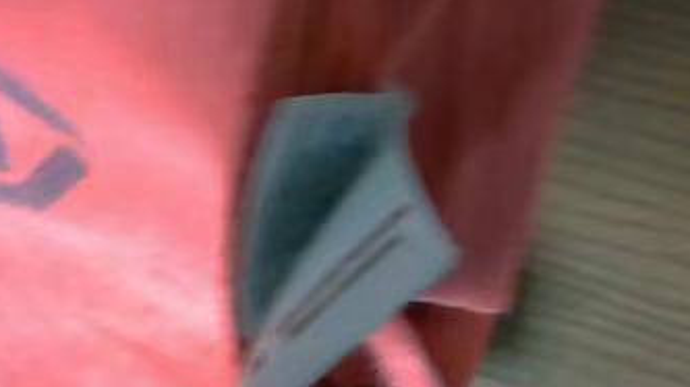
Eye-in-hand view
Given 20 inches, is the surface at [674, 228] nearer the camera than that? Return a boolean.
True
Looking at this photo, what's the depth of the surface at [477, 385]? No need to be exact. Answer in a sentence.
The depth is 7 inches.
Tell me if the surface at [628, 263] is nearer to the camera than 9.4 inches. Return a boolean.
True
